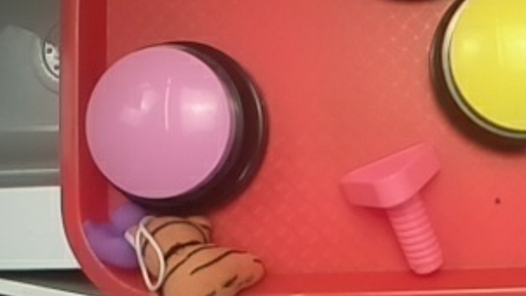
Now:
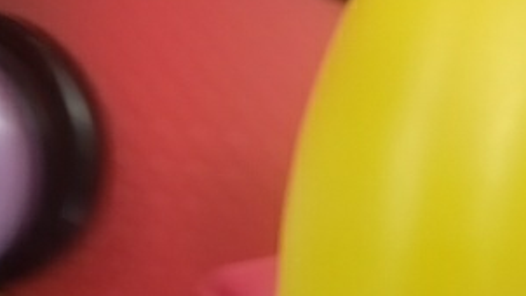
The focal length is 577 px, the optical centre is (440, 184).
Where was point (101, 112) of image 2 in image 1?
[264, 95]
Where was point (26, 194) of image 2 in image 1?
[238, 134]
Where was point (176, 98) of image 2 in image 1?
[307, 79]
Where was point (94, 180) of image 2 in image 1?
[267, 133]
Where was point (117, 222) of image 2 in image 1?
[282, 160]
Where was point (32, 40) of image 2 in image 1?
[222, 55]
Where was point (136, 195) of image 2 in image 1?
[291, 141]
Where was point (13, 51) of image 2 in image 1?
[216, 60]
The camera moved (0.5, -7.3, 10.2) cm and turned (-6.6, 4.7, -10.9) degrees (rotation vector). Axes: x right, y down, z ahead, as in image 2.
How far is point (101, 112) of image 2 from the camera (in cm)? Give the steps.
In image 1: (264, 95)
Lens distortion: too large to triangulate
Depth by eye ≈ 17.0 cm
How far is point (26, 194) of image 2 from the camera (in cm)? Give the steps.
In image 1: (238, 134)
Lens distortion: too large to triangulate
Depth by eye ≈ 14.5 cm
